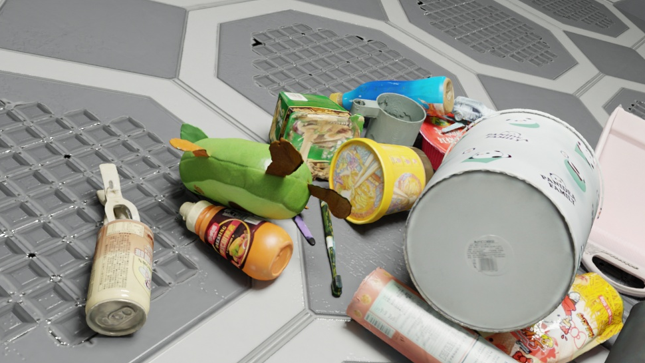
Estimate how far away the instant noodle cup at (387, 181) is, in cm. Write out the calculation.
Endpoints: (328, 174), (433, 174)
True size ≈ 15.1 cm
Apparent size = 433 - 328 = 105 px
Focal length ≈ 610 px
Distance = focal length · true size / apparent size = 610 · 15.1 / 105 = 87.7 cm
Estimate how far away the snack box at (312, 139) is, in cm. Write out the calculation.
Endpoints: (278, 94), (342, 143)
True size ≈ 12.0 cm
Apparent size = √((342 - 278)² + (143 - 94)²) = 81 px
Distance = focal length · true size / apparent size = 610 · 12.0 / 81 = 90.4 cm
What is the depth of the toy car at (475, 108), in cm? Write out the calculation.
Endpoints: (454, 100), (494, 112)
True size ≈ 7.3 cm
Apparent size = √((494 - 454)² + (112 - 100)²) = 42 px
Distance = focal length · true size / apparent size = 610 · 7.3 / 42 = 106.0 cm
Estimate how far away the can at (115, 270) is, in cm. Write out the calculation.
Endpoints: (126, 219), (114, 336)
True size ≈ 12.2 cm
Apparent size = √((126 - 114)² + (336 - 219)²) = 118 px
Distance = focal length · true size / apparent size = 610 · 12.2 / 118 = 63.1 cm
